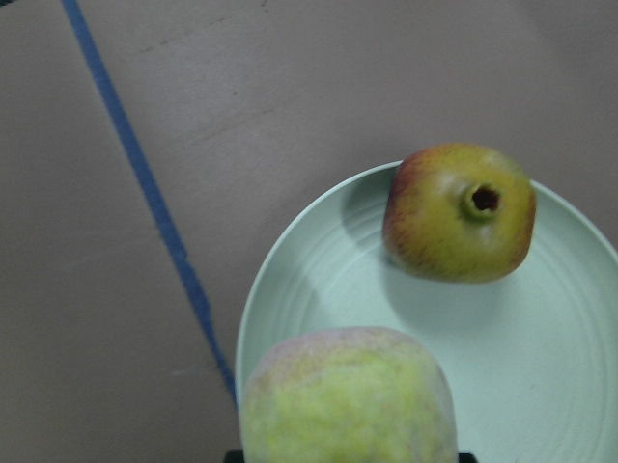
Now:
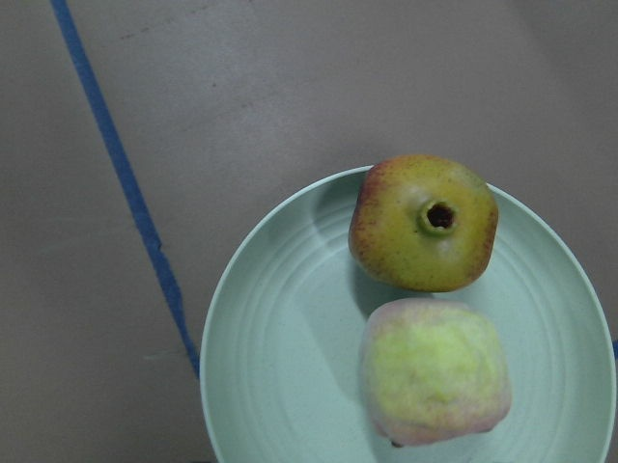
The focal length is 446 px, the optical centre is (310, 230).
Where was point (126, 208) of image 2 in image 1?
[150, 218]
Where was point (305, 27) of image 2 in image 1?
[321, 35]
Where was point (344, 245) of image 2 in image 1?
[375, 244]
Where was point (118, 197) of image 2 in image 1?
[141, 207]
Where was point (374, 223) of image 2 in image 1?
[414, 212]
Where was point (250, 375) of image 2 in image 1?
hidden
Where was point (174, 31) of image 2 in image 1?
[192, 43]
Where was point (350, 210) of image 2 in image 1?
[377, 209]
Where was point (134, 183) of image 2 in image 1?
[158, 193]
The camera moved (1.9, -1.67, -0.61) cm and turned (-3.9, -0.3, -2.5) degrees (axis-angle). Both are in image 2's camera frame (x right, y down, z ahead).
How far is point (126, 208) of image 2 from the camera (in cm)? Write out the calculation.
In image 1: (150, 218)
Lens distortion: small
Corrected for the turn = (150, 218) rotated by (3.9, 0.3, 2.5) degrees = (153, 181)
Disparity in x = 153 - 126 = 27 px
Pixels from centre = 153 - 310 = -157 px
Depth = (focal length * move right - pixels from centre * move ahead) / disparity = (446 * 1.9 - (-157) * (-0.61)) / 27 = (847.4 - 95.77) / 27 = 751.63 / 27 = 27.8 cm
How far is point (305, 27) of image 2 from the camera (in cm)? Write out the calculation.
In image 1: (321, 35)
Lens distortion: small
Corrected for the turn = (321, 35) rotated by (3.9, 0.3, 2.5) degrees = (333, -2)
Disparity in y = -2 - 27 = -29 px
Pixels from centre = -2 - 230 = -232 px
Depth = (focal length * move down - pixels from centre * move ahead) / disparity = (446 * (-1.67) - (-232) * (-0.61)) / (-29) = (-744.82 - 141.52) / (-29) = -886.34 / (-29) = 30.6 cm
